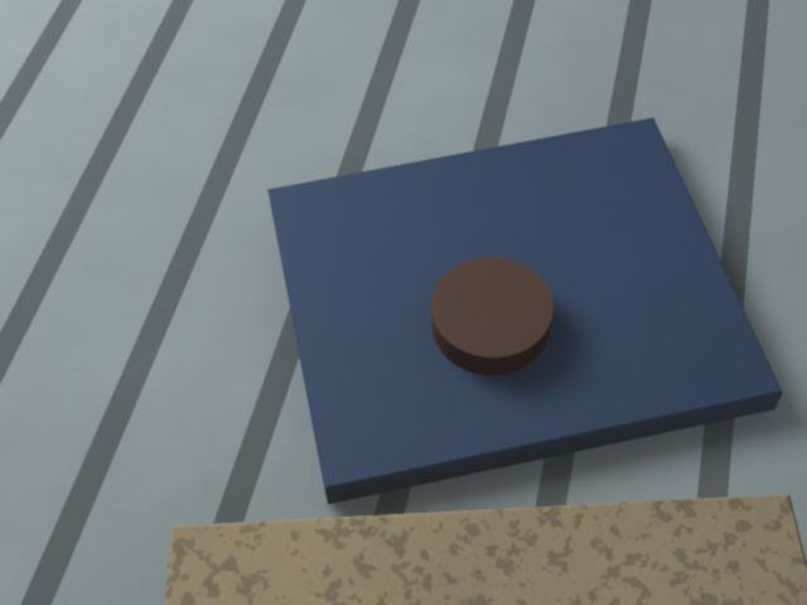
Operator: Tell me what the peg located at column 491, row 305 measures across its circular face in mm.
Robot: 31 mm
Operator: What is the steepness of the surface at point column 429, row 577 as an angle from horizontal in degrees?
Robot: 0°
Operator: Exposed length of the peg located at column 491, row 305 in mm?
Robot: 9 mm
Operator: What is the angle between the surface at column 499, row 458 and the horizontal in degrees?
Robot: 89°
